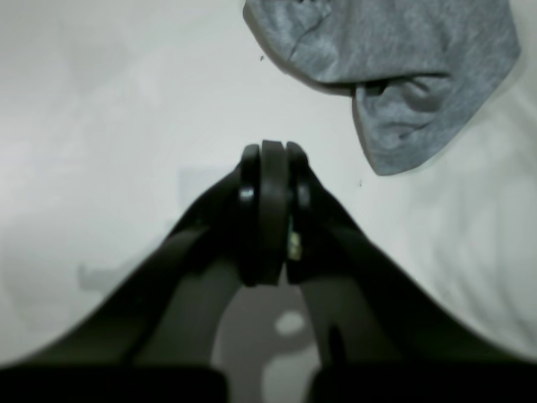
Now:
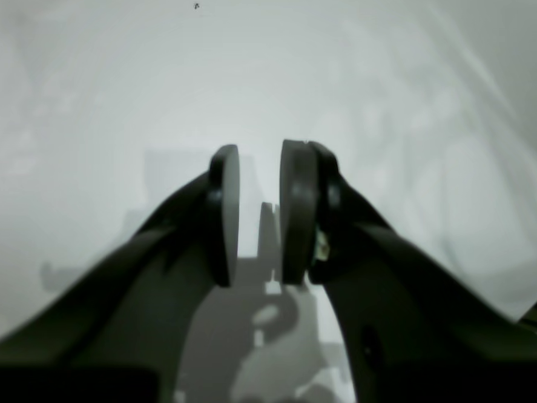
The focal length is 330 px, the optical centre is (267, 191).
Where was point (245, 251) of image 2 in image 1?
hidden
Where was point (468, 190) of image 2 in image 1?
[524, 231]
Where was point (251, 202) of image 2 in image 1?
hidden
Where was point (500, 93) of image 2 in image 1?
out of view
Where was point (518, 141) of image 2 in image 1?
out of view
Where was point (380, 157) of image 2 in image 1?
[436, 194]
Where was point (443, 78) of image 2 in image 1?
[499, 122]
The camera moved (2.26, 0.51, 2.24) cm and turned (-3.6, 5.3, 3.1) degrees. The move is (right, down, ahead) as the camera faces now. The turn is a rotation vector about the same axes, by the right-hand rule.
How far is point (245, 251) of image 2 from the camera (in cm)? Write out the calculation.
In image 1: hidden, so can't triangulate
Depth ≈ 22.0 cm
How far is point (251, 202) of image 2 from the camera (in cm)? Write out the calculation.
In image 1: hidden, so can't triangulate
Depth ≈ 22.4 cm
